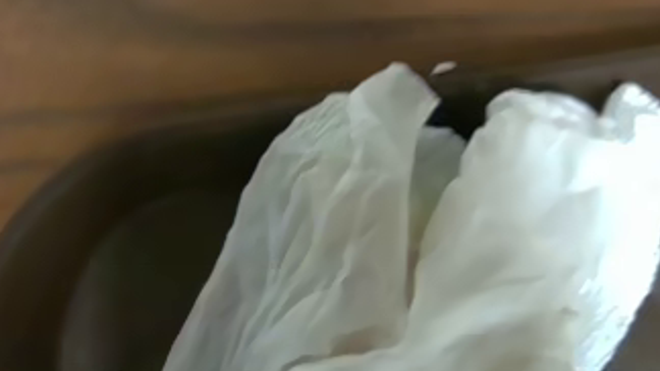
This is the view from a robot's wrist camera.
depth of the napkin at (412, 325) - 4.7 inches.
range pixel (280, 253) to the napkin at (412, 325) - 1.2 inches.
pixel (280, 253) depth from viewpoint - 5.3 inches.
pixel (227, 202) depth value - 6.3 inches.
